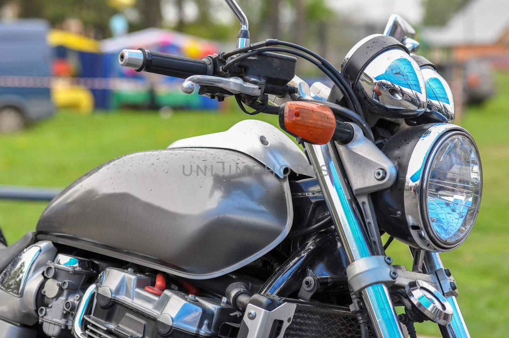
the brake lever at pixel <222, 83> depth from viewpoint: 1.34m
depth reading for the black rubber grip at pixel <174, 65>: 1.37m
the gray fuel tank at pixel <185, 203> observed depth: 1.49m
